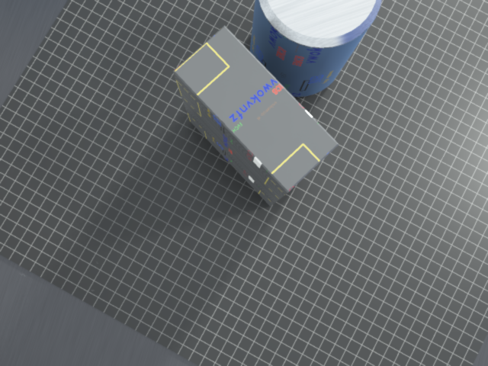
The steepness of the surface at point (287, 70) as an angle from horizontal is 90 degrees.
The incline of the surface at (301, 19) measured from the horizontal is 0 degrees.
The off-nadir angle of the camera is 6 degrees.
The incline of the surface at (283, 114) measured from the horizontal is 0 degrees.
